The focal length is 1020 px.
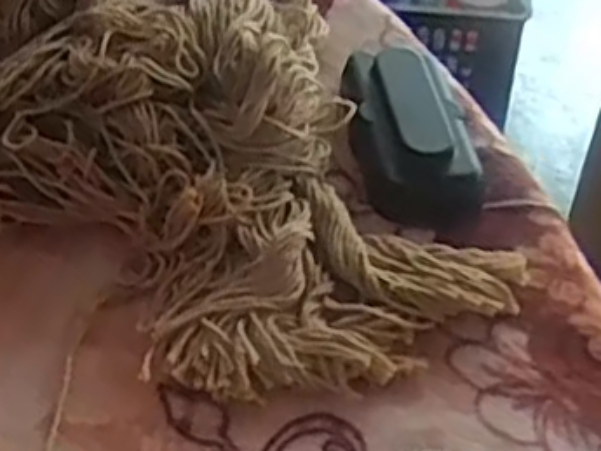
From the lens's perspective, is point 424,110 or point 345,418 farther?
point 424,110

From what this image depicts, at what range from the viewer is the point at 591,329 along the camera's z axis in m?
0.417

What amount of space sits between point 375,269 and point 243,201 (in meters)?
0.061

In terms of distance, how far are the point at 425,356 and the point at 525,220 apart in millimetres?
93

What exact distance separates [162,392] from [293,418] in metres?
0.050

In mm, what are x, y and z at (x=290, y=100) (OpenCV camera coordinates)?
(-5, -55, 443)

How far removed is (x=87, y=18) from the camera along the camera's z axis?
0.461 m

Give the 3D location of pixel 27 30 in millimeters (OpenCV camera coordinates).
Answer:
(-127, -91, 464)

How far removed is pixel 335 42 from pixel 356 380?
0.728 ft

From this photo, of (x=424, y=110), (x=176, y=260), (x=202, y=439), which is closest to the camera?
(x=202, y=439)

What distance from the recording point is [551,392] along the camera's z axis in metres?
0.394

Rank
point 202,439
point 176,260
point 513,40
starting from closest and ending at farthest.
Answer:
1. point 202,439
2. point 176,260
3. point 513,40

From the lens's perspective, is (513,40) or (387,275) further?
(513,40)

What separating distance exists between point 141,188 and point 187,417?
10.0cm

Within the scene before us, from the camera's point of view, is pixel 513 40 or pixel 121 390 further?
pixel 513 40

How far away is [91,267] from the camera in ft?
1.399

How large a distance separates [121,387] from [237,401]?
4.5cm

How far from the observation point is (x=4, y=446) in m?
0.370

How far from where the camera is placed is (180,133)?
1.421 ft

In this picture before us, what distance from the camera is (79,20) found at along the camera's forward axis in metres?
0.464

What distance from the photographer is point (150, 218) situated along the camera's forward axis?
1.399 feet

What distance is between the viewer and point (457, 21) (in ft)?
4.613

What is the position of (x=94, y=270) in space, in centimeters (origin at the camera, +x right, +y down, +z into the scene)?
(-8.6, 1.9, 42.5)
